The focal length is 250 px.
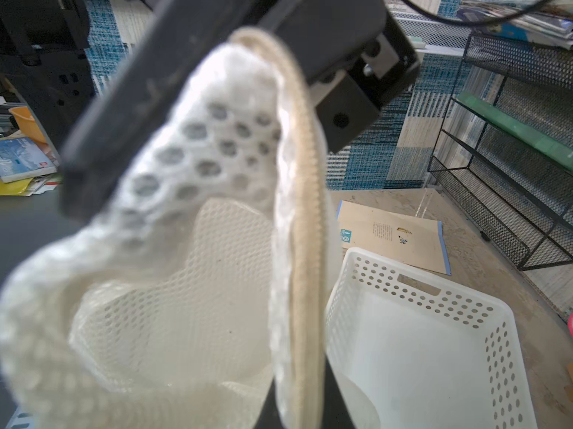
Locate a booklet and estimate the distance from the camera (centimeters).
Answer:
(390, 235), 58.6 centimeters

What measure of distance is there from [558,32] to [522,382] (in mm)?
405

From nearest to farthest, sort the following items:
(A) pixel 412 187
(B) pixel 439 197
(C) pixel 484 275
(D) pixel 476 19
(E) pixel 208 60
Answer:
(E) pixel 208 60, (D) pixel 476 19, (C) pixel 484 275, (B) pixel 439 197, (A) pixel 412 187

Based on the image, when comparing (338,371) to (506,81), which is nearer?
(338,371)

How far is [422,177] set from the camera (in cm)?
79.5

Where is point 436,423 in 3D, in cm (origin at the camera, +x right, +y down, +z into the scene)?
(20.2, 26.1, 32.1)

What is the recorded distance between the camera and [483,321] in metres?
0.385

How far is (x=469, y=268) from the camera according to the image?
519 mm

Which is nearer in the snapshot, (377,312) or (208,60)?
(208,60)

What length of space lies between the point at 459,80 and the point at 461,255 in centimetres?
42.0

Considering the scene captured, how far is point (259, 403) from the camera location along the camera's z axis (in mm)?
141

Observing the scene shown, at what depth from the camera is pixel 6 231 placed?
561 millimetres

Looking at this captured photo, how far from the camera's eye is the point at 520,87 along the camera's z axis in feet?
1.661

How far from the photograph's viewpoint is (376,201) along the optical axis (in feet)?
2.294

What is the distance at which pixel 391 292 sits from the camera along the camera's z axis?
0.445 m

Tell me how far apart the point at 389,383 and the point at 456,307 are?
16.3cm

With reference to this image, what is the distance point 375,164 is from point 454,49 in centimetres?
31.5

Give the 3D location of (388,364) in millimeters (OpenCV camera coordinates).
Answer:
(159, 216, 375)
